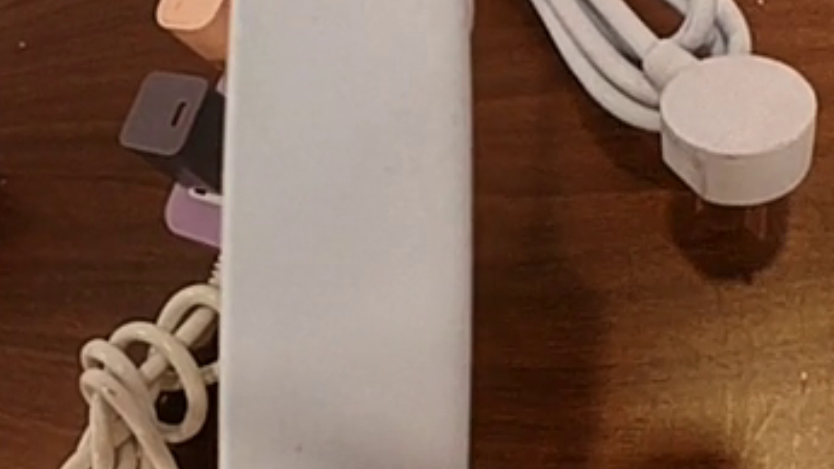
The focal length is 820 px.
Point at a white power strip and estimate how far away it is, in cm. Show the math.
Location: (346, 281)
Edge pixels: (223, 332), (470, 332)
Apparent span = 470 - 223 = 247 px
Actual span ~ 2.6 cm
Depth = focal length * actual span / apparent span = 820 * 2.6 / 247 = 8.6 cm
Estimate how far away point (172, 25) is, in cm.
26.4
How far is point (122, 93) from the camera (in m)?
0.373
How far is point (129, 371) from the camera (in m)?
0.266
